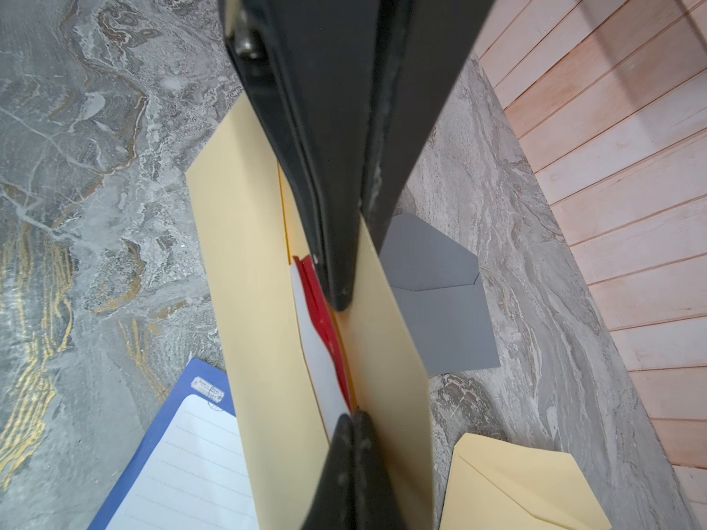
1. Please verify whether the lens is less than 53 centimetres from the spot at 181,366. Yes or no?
Yes
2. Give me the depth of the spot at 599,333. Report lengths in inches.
18.3 inches
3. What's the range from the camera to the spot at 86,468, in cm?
18.2 centimetres
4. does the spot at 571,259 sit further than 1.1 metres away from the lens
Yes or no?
No
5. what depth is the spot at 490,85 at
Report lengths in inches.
22.7 inches
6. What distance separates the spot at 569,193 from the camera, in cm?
52.1 centimetres
